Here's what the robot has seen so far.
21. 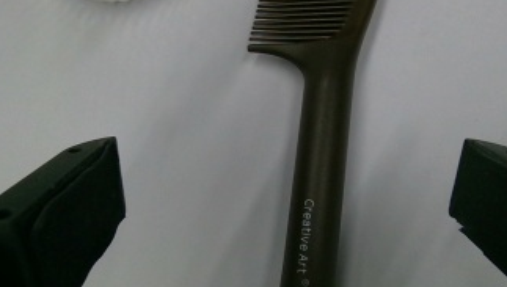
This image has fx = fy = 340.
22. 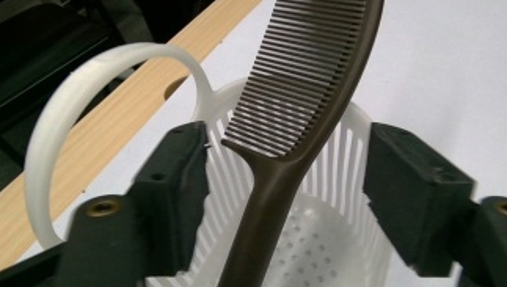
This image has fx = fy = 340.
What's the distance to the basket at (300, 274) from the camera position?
18.9 cm

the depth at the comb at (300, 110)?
14.5 cm

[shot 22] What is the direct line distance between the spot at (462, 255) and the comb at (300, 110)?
8.5 cm

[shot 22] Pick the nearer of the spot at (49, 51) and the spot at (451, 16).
the spot at (451, 16)

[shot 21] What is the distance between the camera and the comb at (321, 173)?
12.0 cm

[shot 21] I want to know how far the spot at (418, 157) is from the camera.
12.8 cm

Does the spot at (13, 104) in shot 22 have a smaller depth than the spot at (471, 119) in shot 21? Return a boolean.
false

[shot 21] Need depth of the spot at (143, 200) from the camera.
15.2 cm

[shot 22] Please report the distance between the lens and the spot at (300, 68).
14.9 cm

